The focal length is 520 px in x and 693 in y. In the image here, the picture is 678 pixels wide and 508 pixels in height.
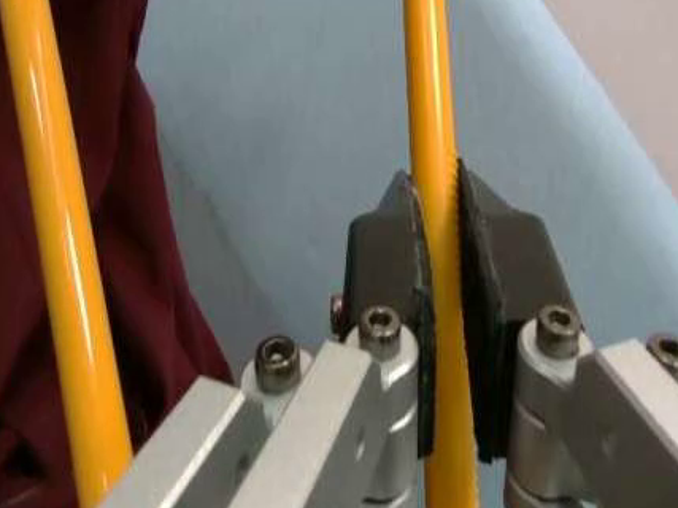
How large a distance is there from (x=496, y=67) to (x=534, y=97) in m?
0.042

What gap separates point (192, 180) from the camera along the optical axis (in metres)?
0.631

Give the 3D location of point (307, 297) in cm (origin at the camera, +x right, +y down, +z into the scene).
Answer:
(-3.4, 3.5, 58.1)

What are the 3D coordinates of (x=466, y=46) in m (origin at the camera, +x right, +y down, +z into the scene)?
(0.124, -0.152, 0.486)

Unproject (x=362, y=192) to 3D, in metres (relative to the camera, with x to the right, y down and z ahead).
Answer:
(0.026, -0.049, 0.541)

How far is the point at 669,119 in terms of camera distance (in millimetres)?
511

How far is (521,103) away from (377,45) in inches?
5.95

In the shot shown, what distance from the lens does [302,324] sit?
0.583 meters

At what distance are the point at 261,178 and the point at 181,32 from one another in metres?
0.163

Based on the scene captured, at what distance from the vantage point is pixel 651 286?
0.445 metres

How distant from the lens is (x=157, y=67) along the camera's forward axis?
2.069 feet

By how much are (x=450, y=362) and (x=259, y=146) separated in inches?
19.33

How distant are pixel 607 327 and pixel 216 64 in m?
0.463

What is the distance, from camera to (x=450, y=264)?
0.407 feet

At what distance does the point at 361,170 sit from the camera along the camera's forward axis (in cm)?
53.8

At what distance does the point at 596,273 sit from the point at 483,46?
0.193 meters

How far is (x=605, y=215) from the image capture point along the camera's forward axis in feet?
1.494

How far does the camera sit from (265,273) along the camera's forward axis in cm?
60.1
